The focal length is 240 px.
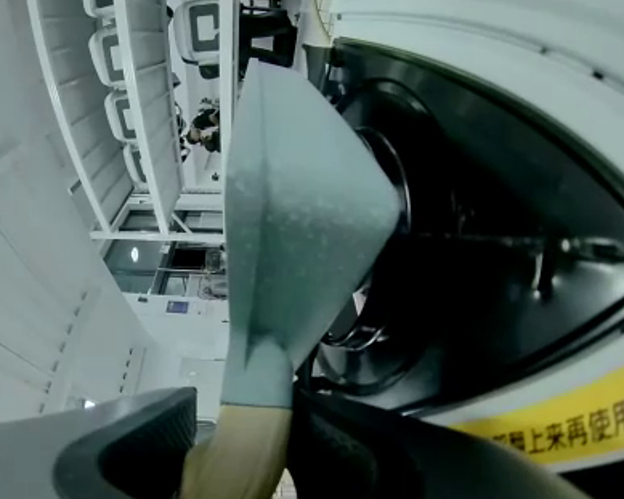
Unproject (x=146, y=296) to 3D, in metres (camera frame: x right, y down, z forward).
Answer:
(-3.401, 0.937, 4.190)

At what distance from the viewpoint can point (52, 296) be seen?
4.862ft

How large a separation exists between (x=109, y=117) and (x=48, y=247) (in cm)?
166.7

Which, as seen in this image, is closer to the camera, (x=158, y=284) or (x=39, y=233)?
(x=39, y=233)

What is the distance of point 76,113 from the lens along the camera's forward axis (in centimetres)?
79.3

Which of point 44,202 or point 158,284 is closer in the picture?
point 44,202

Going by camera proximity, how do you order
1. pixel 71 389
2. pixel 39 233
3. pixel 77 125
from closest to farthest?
pixel 77 125, pixel 39 233, pixel 71 389

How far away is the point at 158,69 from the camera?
1.00m

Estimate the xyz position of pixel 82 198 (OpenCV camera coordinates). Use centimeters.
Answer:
(-439.0, -118.1, 339.3)

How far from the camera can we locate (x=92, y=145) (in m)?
0.97

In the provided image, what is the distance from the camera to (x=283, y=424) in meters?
0.07

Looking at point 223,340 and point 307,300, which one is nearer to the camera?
point 307,300

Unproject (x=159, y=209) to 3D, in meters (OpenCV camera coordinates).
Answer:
(-0.882, -0.261, 1.241)

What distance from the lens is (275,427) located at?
0.07 m

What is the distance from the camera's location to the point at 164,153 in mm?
1257

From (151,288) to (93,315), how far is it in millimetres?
2251

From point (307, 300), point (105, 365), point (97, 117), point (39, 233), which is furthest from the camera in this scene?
point (105, 365)

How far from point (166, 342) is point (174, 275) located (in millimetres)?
1562

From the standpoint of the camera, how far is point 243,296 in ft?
0.21

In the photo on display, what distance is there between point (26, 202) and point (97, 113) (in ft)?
3.96

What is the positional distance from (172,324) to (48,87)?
433.9 cm

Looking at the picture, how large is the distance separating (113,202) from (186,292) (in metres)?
3.63

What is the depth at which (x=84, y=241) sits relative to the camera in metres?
1.97
